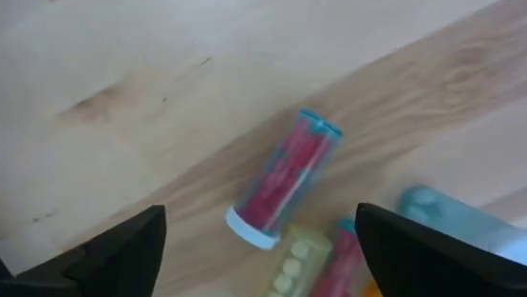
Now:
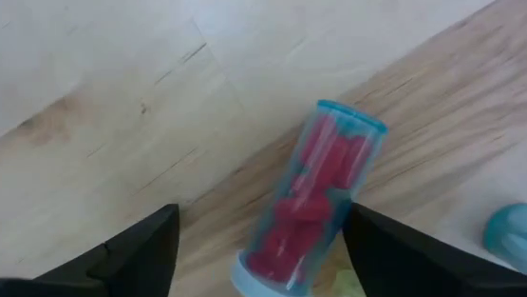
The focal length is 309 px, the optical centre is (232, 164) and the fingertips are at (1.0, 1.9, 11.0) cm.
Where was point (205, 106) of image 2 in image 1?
[208, 99]
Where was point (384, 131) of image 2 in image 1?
[339, 134]
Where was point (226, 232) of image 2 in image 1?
[218, 189]
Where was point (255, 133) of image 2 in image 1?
[243, 121]
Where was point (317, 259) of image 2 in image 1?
[285, 215]
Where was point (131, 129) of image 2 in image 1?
[154, 113]
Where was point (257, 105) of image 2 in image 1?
[246, 101]
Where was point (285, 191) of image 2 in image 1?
[269, 169]
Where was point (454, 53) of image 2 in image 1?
[381, 77]
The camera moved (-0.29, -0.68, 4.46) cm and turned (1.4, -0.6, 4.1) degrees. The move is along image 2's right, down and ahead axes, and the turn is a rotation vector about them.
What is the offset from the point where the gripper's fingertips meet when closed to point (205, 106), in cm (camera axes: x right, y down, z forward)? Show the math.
In image 1: (208, 99)
Lens distortion: small
Corrected for the turn = (208, 99) rotated by (-1.4, 0.6, -4.1) degrees = (207, 109)
Shift in y = 109 − 106 = 3 px, too small to triangulate
Depth by eye ≈ 10.2 cm
Right of the camera = (x − centre x) × depth / focal length = (205 − 232) × 10.2 / 309 = -0.9 cm
Down from the camera = (y − centre y) × depth / focal length = (106 − 164) × 10.2 / 309 = -1.9 cm
Offset = (right, down, depth) − fingertips = (-0.9, -1.9, 10.2) − (1.0, 1.9, 11.0) = (-1.9, -3.8, -0.8) cm
If I closed now, would that point be between the fingertips? no
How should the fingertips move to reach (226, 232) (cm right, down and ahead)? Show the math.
In image 1: (218, 189)
Lens distortion: small
Corrected for the turn = (218, 189) rotated by (-1.4, 0.6, -4.1) degrees = (223, 197)
Shift in y = 197 − 232 = -35 px
Pixels from centre = 197 − 164 = 33 px
Depth = (focal length × move down − pixels from centre × move ahead) / shift = (309 × (-0.68) − 33 × 4.46) / (-35) = (-210.12 − 147.18) / (-35) = -357.3 / (-35) = 10.2 cm
Right of the camera = (x − centre x) × depth / focal length = (226 − 232) × 10.2 / 309 = -0.2 cm
Down from the camera = (y − centre y) × depth / focal length = (232 − 164) × 10.2 / 309 = 2.2 cm
Offset = (right, down, depth) − fingertips = (-0.2, 2.2, 10.2) − (1.0, 1.9, 11.0) = (-1.2, 0.3, -0.8) cm
If I closed now, would that point be between the fingertips? yes
